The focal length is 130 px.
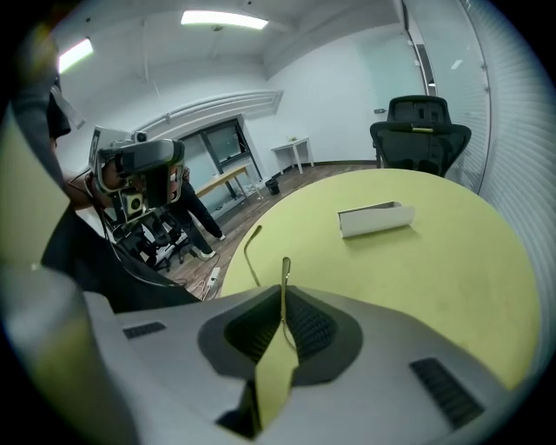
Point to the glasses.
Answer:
(284, 272)

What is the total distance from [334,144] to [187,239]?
344.9cm

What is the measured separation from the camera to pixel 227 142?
8.591 feet

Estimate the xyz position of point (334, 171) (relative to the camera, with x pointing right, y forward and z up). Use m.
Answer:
(1.045, 2.478, 1.003)

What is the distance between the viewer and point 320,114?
2214mm

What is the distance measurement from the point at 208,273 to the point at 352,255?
1591mm

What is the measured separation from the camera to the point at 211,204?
2625mm

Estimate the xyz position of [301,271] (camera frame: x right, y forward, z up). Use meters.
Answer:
(0.035, 0.243, -0.100)

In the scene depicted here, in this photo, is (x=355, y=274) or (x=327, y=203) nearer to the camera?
(x=355, y=274)

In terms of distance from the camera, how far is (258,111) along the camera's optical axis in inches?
100.06

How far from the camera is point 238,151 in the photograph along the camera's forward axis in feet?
9.420

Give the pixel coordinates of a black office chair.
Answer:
(421, 131)

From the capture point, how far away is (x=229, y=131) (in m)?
2.569

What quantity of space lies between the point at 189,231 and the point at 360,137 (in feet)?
10.342

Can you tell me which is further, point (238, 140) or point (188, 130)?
point (238, 140)

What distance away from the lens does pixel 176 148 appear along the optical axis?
0.104 meters

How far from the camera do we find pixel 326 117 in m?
2.184

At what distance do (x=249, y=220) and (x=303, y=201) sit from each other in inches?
65.11

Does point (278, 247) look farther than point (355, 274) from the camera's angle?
Yes
